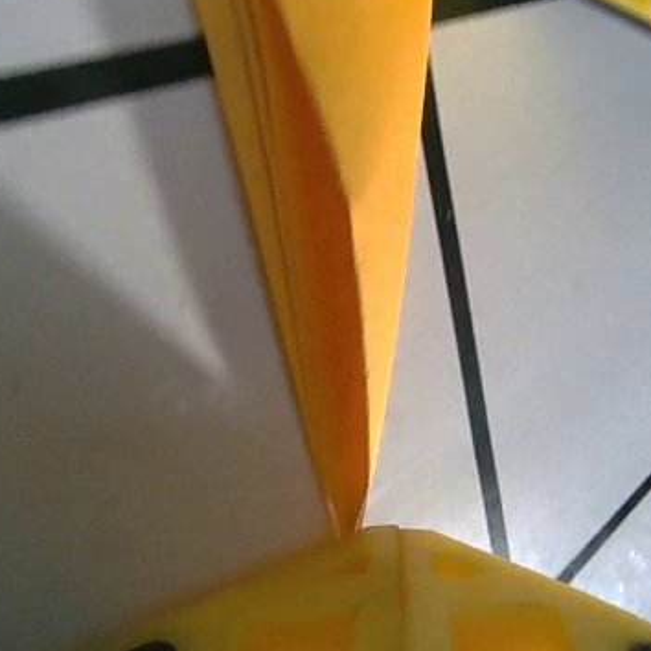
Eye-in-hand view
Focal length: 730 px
The wedge at (330, 131) within 20 mm of the fingers' ends? (Y/N)
=> N
